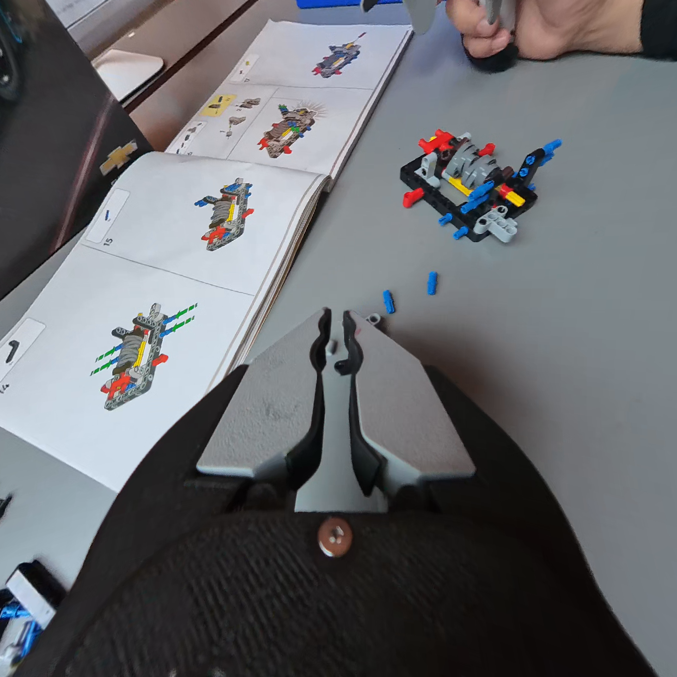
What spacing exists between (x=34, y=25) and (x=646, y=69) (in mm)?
483

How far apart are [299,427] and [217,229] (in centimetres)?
21.5

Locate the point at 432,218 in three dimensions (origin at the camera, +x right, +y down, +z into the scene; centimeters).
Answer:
(7.1, -9.1, 21.6)

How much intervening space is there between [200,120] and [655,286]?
16.52 inches

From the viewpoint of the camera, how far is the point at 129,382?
0.628 ft

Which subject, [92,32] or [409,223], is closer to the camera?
[409,223]

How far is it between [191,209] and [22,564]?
25.4 cm

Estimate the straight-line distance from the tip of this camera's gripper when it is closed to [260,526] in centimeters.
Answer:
11.3

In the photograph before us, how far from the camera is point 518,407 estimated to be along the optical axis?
0.155 m

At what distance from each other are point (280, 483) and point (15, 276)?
0.326 meters

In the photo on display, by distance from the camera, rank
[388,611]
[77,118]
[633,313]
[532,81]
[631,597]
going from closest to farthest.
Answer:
[388,611], [631,597], [633,313], [77,118], [532,81]

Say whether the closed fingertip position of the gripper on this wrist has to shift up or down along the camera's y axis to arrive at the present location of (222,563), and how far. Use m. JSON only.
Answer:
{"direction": "down", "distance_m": 0.052}

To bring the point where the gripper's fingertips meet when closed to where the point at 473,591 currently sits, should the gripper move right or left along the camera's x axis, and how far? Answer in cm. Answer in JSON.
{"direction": "right", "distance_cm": 2.1}

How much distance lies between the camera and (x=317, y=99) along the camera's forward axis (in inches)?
11.47

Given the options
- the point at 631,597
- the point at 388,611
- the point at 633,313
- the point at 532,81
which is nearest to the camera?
the point at 388,611

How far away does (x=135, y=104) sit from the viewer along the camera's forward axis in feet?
1.155

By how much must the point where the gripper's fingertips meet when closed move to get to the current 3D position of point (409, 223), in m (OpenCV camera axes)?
(0.055, -0.073, 0.065)

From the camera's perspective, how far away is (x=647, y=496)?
132 millimetres

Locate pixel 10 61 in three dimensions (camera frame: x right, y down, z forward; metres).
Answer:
(-0.225, -0.190, 0.195)

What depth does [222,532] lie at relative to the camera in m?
0.050

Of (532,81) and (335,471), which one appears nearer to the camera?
(335,471)

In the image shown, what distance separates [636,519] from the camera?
0.129 metres

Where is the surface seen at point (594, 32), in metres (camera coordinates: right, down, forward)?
(0.221, -0.264, 0.245)

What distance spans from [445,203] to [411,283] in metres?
0.069

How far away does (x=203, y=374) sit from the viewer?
186 millimetres

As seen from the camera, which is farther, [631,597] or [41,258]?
[41,258]

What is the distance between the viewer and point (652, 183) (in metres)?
0.201
